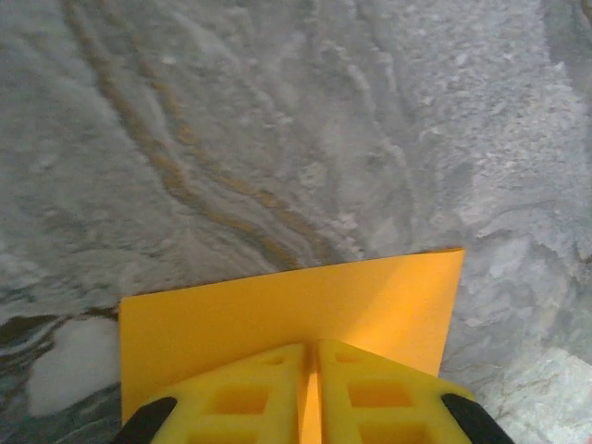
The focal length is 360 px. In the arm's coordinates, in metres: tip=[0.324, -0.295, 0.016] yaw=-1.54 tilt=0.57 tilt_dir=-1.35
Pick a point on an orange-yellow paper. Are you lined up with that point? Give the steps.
Orange-yellow paper: at (387, 305)
Spot straight below the gripper: (305, 359)
Offset right in the image ≈ 0.025 m
Offset up in the image ≈ 0.007 m
Image right, in the arm's axes = (cos(yaw), sin(yaw)) = (cos(-1.54), sin(-1.54)) = (0.031, -1.000)
Image up, in the arm's axes = (-sin(yaw), cos(yaw)) = (1.000, 0.031)
Move = offset right · image right + offset up · image up = 0.025 · (0.031, -1.000) + 0.007 · (1.000, 0.031) = (0.008, -0.025) m
Goal = tip + move = (0.324, -0.295) + (0.008, -0.025) = (0.332, -0.320) m
Distance to move = √(0.008² + (-0.025)²) = 0.026 m
Lined up (within 0.02 m)? 0.026 ≥ 0.02, so no
